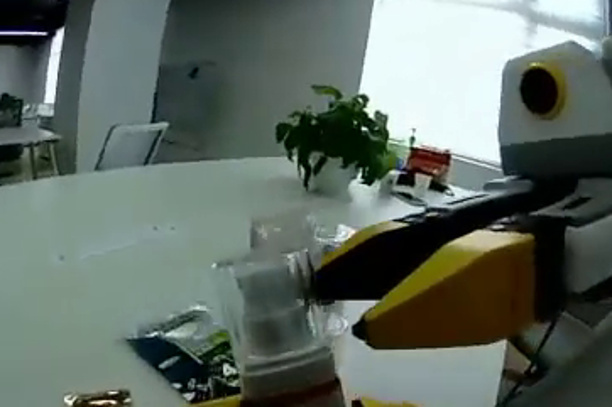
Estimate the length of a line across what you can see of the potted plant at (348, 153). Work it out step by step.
Physical span ≈ 31.3 cm
Edge pixels: (304, 110), (375, 180)
Span in pixels = √((375 - 304)² + (180 - 110)²) = 100 px
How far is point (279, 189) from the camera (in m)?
1.081
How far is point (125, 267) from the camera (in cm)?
48.0
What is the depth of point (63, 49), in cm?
223.3
